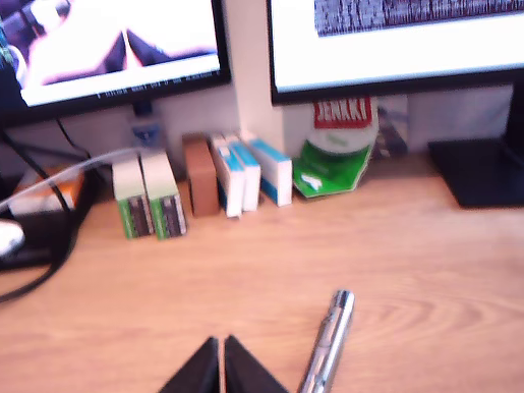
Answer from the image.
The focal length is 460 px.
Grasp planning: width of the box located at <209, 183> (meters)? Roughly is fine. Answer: 0.03
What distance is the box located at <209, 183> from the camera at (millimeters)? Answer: 494
